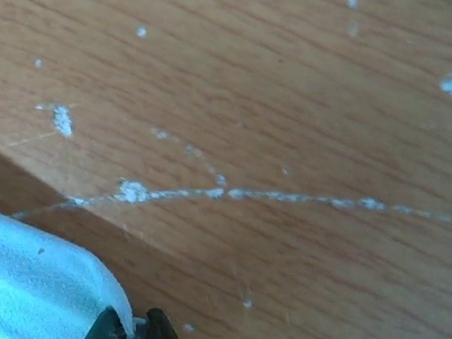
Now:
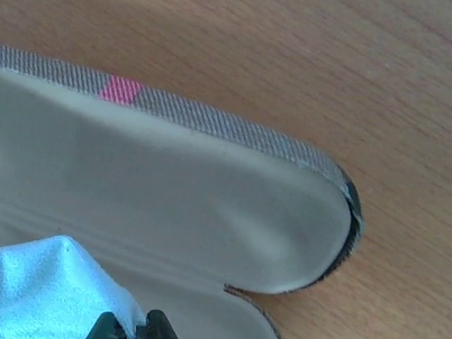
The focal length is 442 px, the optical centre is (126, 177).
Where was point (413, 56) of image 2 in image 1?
out of view
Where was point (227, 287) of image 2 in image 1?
out of view
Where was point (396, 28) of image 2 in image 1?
out of view
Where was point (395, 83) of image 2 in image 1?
out of view
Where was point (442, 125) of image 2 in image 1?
out of view
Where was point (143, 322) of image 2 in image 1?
on the gripper
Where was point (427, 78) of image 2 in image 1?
out of view
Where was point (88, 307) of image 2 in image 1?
moved
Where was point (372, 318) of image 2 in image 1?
out of view
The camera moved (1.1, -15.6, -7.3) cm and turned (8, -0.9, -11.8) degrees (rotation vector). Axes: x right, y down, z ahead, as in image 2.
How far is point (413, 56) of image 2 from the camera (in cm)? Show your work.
Same point in image 1: out of view, so can't triangulate
Estimated depth ≈ 14.6 cm
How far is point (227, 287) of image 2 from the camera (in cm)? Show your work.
Same point in image 1: out of view, so can't triangulate
Estimated depth ≈ 14.7 cm
